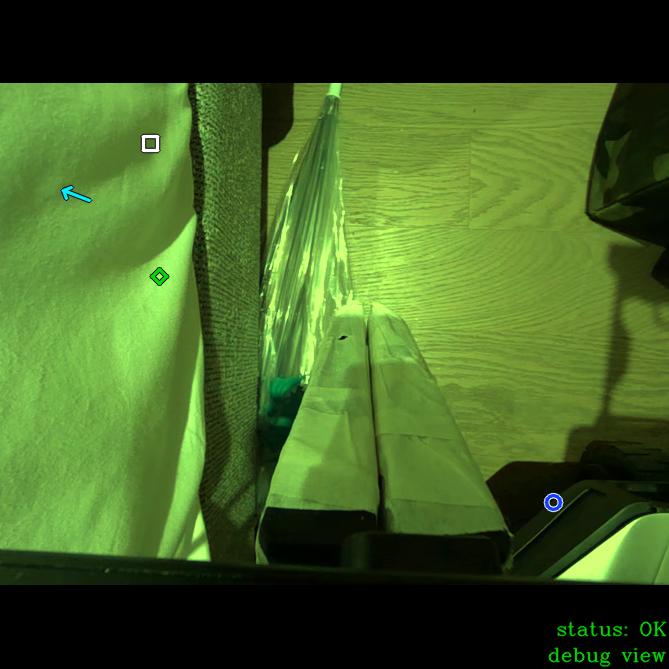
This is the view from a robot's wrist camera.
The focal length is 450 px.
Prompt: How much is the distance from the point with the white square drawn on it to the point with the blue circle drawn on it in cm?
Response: 43.3 cm

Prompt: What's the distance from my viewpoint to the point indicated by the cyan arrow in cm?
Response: 13.3 cm

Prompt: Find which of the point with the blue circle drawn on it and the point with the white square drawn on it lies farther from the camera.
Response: The point with the blue circle drawn on it

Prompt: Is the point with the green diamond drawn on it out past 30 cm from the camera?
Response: No

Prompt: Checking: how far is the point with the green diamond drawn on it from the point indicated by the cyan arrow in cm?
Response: 7.7 cm

